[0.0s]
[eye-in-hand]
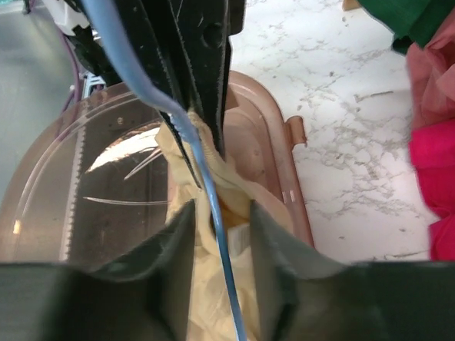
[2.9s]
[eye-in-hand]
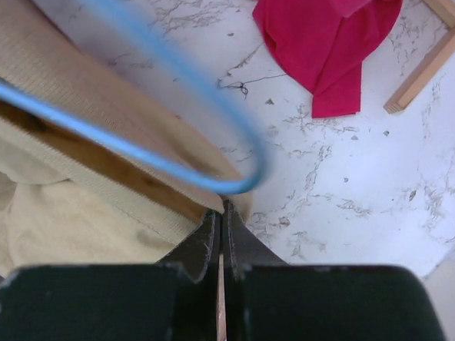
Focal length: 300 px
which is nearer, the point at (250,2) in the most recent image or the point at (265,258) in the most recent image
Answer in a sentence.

It looks like the point at (265,258) in the most recent image is nearer.

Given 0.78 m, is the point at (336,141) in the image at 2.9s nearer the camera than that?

Yes

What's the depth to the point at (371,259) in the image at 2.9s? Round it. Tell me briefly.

Roughly 0.33 m.

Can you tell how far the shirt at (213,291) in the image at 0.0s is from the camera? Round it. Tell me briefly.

Looks like 0.30 m.

